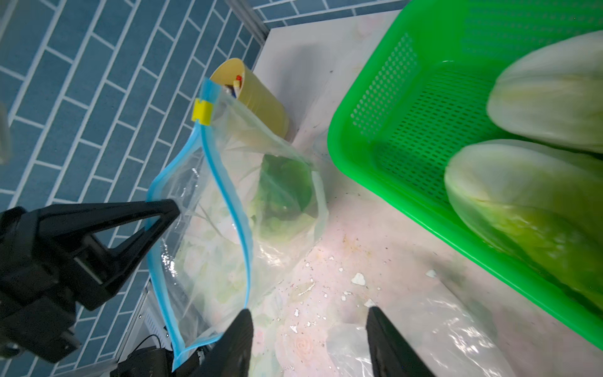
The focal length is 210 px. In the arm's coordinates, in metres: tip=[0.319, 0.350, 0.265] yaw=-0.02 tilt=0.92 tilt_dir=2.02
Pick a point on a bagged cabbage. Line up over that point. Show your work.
Bagged cabbage: pixel (545, 102)
Where the gripper would land: (397, 287)
Gap right in the picture ≈ 0.169 m
Gap up in the picture ≈ 0.165 m
Picture right, in the arm's axes = (cos(yaw), sin(yaw)) = (cos(-0.02), sin(-0.02)) = (1.000, -0.020)
Picture up, in the arm's axes = (-sin(yaw), cos(yaw)) = (0.020, 1.000)
Move = gap right × picture right + gap up × picture up = 0.169 × (1.000, -0.020) + 0.165 × (0.020, 1.000) = (0.172, 0.162) m
Goal = tip + move = (0.319, 0.350) + (0.172, 0.162) = (0.491, 0.512) m
Length of the move = √(0.172² + 0.162²) = 0.236 m
Lined up before the move (within 0.02 m)? 0.236 ≥ 0.02, so no
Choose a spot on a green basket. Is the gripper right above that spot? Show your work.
Green basket: pixel (411, 112)
Where the gripper would land: (397, 287)
Gap right in the picture ≈ 0.055 m
Gap up in the picture ≈ 0.249 m
Picture right, in the arm's axes = (cos(yaw), sin(yaw)) = (cos(-0.02), sin(-0.02)) = (1.000, -0.020)
Picture up, in the arm's axes = (-sin(yaw), cos(yaw)) = (0.020, 1.000)
Move = gap right × picture right + gap up × picture up = 0.055 × (1.000, -0.020) + 0.249 × (0.020, 1.000) = (0.060, 0.248) m
Goal = tip + move = (0.319, 0.350) + (0.060, 0.248) = (0.379, 0.598) m
Length of the move = √(0.060² + 0.248²) = 0.255 m
Lined up (within 0.02 m)? 0.255 ≥ 0.02, so no
